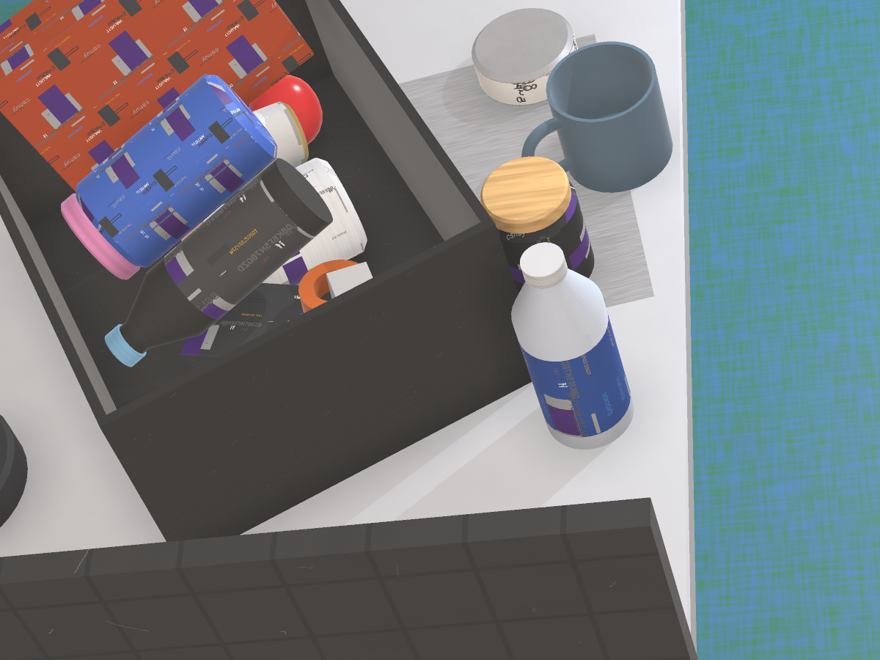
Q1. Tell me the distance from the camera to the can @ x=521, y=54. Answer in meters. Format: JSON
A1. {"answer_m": 1.88}

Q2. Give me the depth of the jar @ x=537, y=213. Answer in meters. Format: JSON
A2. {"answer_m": 1.69}

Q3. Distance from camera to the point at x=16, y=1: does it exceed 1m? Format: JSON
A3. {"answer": true}

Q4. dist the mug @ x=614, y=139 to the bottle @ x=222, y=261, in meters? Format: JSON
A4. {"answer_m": 0.32}

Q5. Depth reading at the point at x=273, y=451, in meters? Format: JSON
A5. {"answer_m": 1.65}

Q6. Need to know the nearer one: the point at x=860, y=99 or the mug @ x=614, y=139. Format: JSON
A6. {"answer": "mug @ x=614, y=139"}

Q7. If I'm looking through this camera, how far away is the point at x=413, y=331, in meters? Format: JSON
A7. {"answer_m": 1.62}

